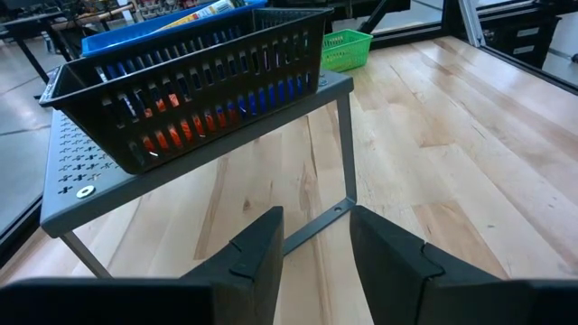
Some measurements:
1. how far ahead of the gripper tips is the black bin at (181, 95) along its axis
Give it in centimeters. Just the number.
6
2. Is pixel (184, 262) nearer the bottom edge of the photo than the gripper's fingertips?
yes
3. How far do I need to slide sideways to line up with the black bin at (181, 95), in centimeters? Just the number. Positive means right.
-7
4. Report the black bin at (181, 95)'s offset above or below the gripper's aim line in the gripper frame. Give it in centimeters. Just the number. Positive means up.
+4
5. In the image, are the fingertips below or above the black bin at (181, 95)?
below
